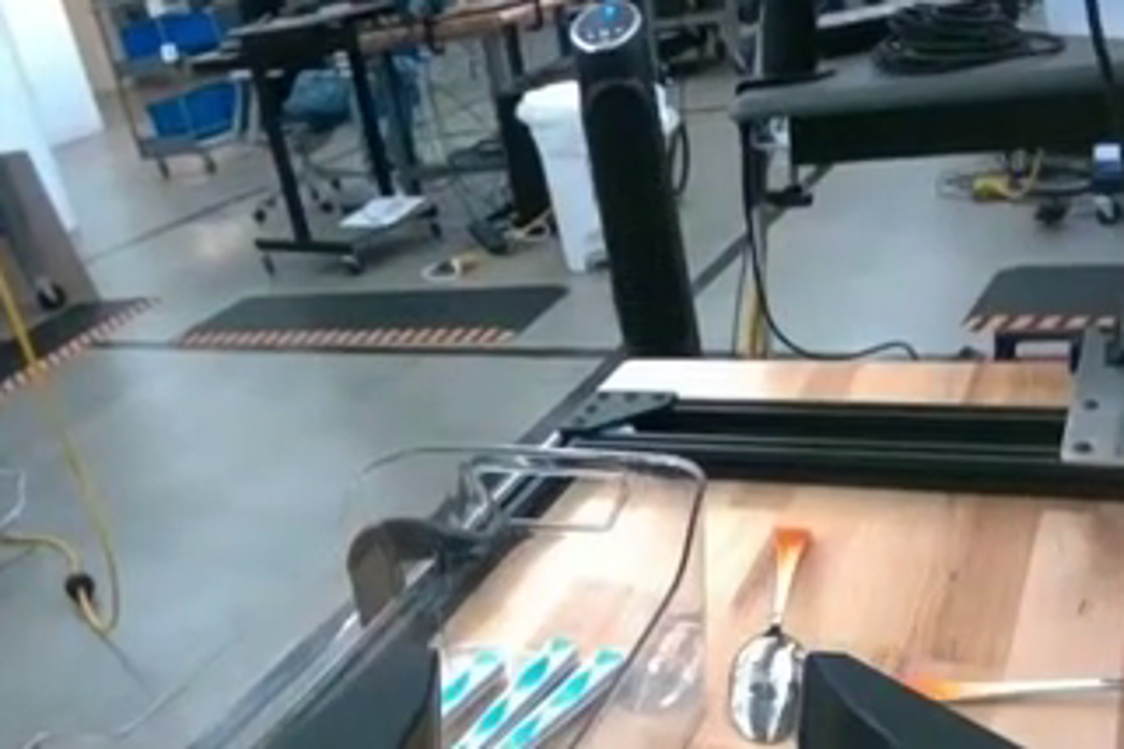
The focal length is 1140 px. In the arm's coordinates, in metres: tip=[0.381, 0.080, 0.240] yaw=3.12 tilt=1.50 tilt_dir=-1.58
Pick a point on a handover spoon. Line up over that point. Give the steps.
Handover spoon: at (772, 663)
Where the gripper would land: below the picture
Offset right in the picture ≈ 0.063 m
Offset up in the picture ≈ 0.330 m
Picture right, in the arm's axes = (cos(yaw), sin(yaw)) = (cos(3.12), sin(3.12)) = (-1.000, 0.022)
Picture up, in the arm's axes = (-sin(yaw), cos(yaw)) = (-0.022, -1.000)
Move = offset right × picture right + offset up × picture up = 0.063 × (-1.000, 0.022) + 0.330 × (-0.022, -1.000) = (-0.070, -0.329) m
New position = tip + move = (0.381, 0.080) + (-0.070, -0.329) = (0.311, -0.249) m
Length of the move = √((-0.070)² + (-0.329)²) = 0.336 m
Lined up before moving (within 0.02 m)? 0.336 ≥ 0.02, so no
